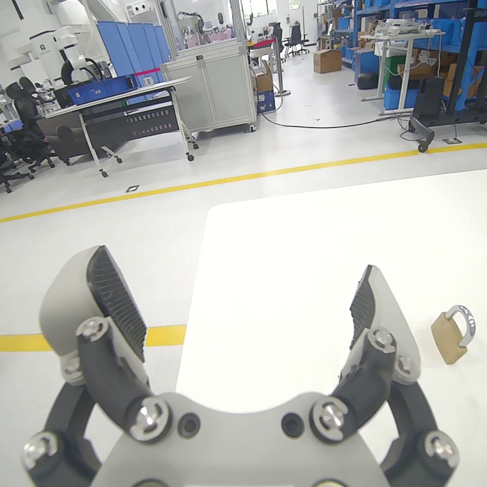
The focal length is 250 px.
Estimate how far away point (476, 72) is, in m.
2.140
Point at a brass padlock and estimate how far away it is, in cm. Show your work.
Location: (451, 343)
Endpoints: (444, 312), (466, 352)
Apparent size = √((466 - 444)² + (352 - 312)²) = 46 px
Actual size ≈ 4.2 cm
Depth = focal length × actual size / apparent size = 250 × 4.2 / 46 = 22.8 cm
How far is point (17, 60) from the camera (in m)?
2.939
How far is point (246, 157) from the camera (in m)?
2.514
